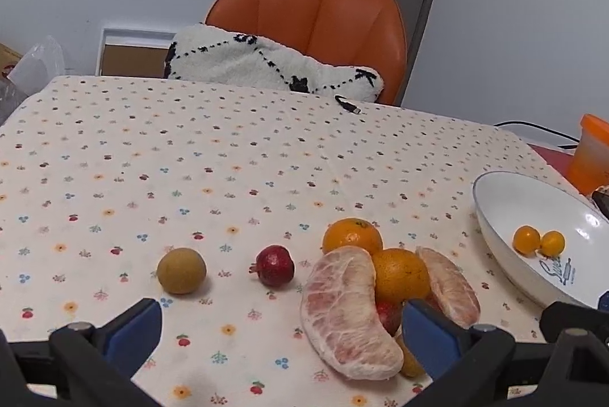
The width of the dark red fruit at (274, 266) is 2.5 centimetres.
The width of the peeled citrus segment at (340, 320) is 4.0 centimetres.
Out of the orange cup and the peeled citrus segment at (340, 320), the one further from the camera is the orange cup.
The depth of the small orange fruit at (352, 230) is 26.9 centimetres.
In camera coordinates, the white fleece blanket has a depth of 85.2 centimetres.
